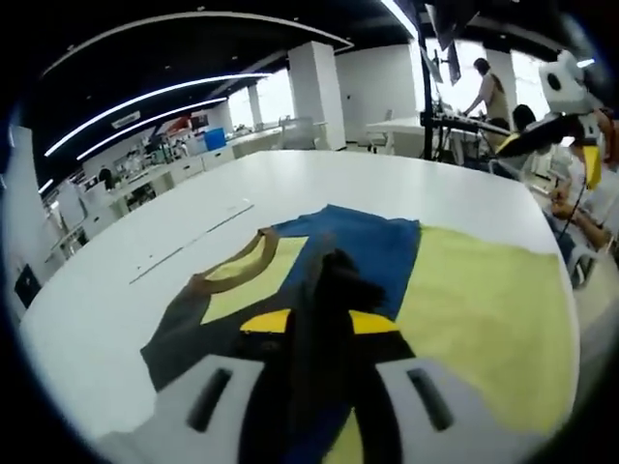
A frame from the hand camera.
Input: what is distance of the garment located at 357,253 to the camera
(in cm) Leave out the unit.
Output: 23
Input: Depth of the point at 225,289 from the viewer (cm)? Leave out the unit.
Output: 20
Input: What's the distance to the point at 200,199 from the camera position (cm)? Leave out the unit.
Output: 50
Input: From where the camera sits, does the point at 379,63 lie nearer than the point at 289,77?
Output: yes
Input: Could you check which is nearer to the camera, the point at 394,254 or the point at 286,99?
Output: point at 394,254
Input: Find the depth of the point at 366,111. (in cm) Leave out the unit.
Output: 445
Input: Could you work out the distance between the point at 366,111 and the point at 200,199 (cm)? Leave out the unit.
Output: 510
Input: What is the Euclidean distance between the garment located at 357,253 and the point at 286,99 (cm)? Leave out the unit.
Output: 588
